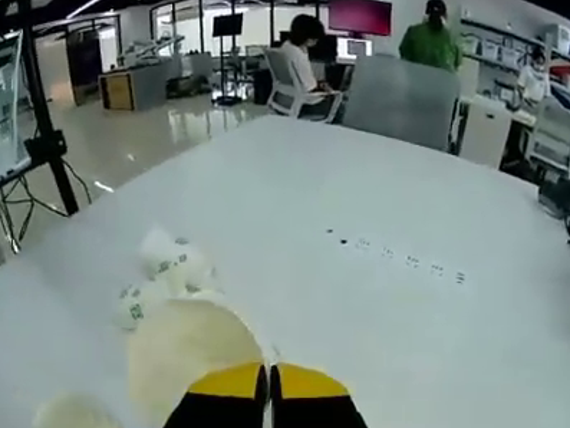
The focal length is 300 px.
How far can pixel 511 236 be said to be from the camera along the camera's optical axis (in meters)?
0.501

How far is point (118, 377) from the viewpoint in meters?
0.262

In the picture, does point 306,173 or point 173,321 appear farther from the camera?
point 306,173

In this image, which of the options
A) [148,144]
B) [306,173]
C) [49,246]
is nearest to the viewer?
[49,246]

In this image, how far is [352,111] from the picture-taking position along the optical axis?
3.913 feet

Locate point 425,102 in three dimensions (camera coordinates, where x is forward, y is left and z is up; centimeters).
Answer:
(103.6, -55.7, 43.5)

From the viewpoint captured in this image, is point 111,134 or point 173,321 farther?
point 111,134

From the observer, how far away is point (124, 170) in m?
2.431

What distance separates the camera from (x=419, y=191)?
2.097ft

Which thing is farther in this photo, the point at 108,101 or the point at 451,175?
the point at 108,101

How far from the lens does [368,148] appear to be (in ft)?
2.794

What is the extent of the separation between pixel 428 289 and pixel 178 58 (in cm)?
546.3

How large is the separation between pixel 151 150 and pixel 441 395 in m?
3.094

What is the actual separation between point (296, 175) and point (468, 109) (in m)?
2.100

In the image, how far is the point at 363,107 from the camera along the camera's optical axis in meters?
1.164

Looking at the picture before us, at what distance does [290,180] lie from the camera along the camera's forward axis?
2.166 feet

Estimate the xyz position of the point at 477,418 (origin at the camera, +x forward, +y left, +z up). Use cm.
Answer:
(22.1, -21.5, -22.0)

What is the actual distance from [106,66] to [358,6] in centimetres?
555.9

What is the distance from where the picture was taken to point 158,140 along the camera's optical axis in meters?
3.038

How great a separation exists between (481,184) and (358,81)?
0.695 m

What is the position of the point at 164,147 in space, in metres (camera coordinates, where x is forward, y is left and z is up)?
(2.861, 1.227, 0.689)

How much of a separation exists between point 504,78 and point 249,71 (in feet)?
12.647

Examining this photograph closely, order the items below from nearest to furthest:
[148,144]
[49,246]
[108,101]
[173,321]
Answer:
[173,321] < [49,246] < [148,144] < [108,101]
